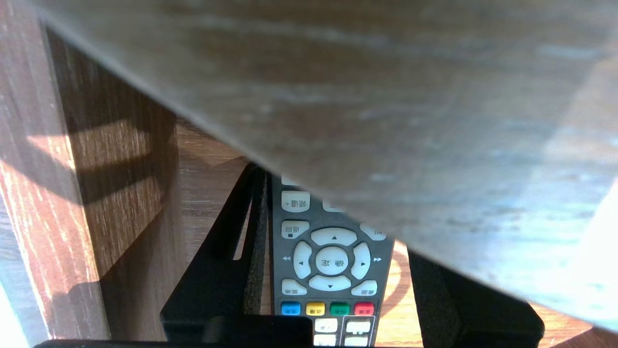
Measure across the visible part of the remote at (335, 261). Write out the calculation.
True size: about 4.9 cm
Opposite edges: (271, 261), (390, 261)
Size in pixels = 390 - 271 = 119 px
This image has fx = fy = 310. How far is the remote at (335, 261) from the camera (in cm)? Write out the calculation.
Depth = focal length * true size / size in pixels = 310 * 4.9 / 119 = 12.8 cm
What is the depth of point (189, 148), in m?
0.120
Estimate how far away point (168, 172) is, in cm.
11.1
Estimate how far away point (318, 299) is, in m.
0.134
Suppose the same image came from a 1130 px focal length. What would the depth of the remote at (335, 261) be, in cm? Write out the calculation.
Depth = focal length * true size / size in pixels = 1130 * 4.9 / 119 = 46.5 cm
